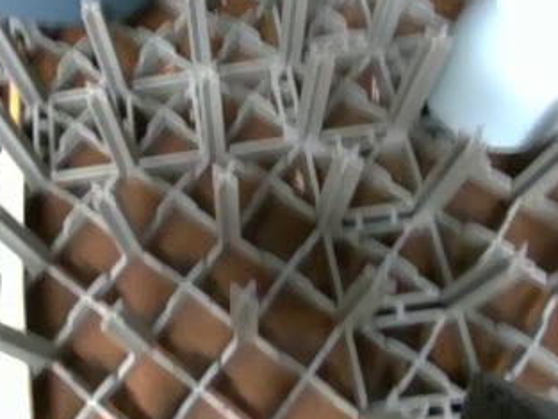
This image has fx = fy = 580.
camera-to-spot at (x=551, y=250) distance - 337 mm
grey rack pixel - (x=227, y=254)
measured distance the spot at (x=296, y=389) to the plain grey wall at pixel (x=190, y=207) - Not visible
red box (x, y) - No red box visible
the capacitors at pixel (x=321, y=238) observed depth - Not in frame
